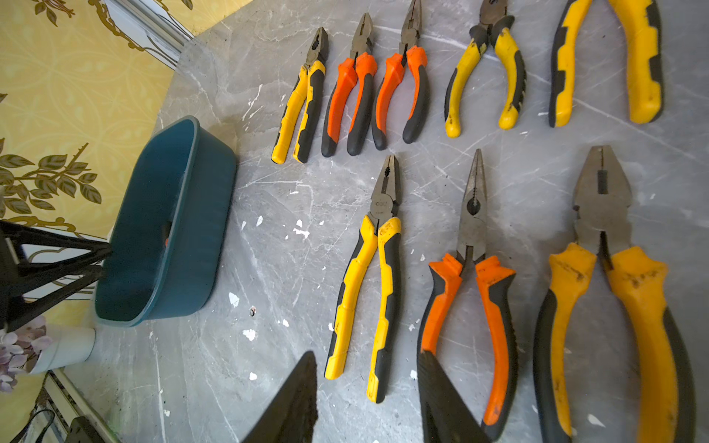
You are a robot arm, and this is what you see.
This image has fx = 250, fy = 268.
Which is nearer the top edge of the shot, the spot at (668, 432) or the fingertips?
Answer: the fingertips
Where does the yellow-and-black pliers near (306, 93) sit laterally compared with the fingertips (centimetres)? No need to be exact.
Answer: left by 7
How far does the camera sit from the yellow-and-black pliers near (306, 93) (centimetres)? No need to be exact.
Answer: 32
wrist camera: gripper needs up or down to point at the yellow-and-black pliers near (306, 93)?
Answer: up
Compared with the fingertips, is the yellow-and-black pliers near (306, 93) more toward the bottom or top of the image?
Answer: top
